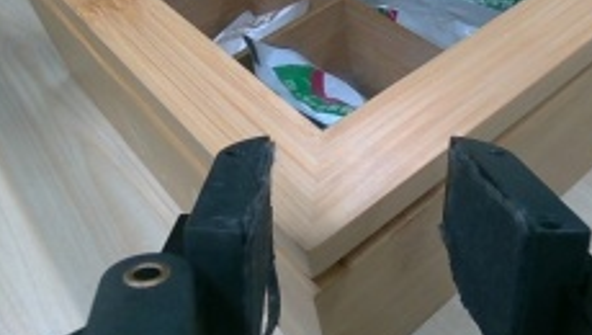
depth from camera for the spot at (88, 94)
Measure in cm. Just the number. 29.2
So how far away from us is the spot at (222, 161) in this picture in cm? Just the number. 8.9
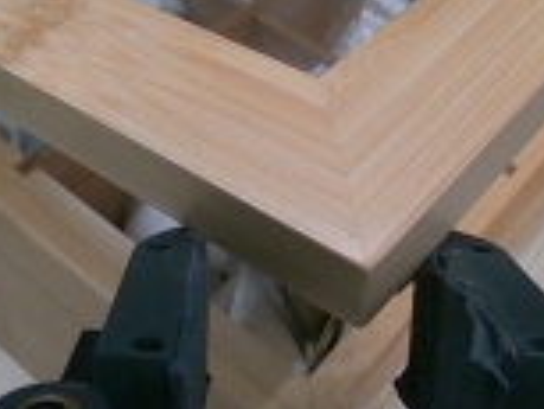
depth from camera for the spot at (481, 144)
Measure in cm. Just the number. 9.2
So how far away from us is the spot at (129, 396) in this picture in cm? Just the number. 7.2
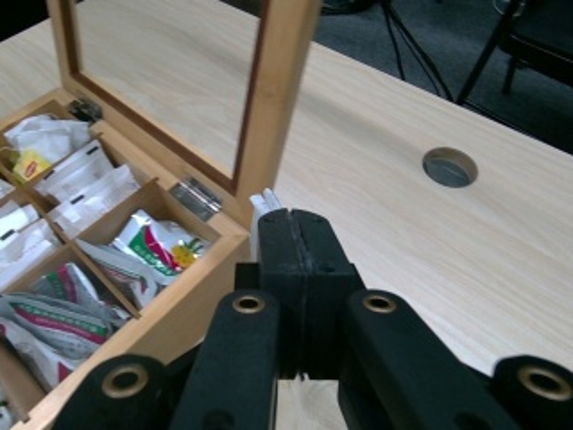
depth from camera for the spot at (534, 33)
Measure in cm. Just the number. 88.1
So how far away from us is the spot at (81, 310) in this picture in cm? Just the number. 20.8
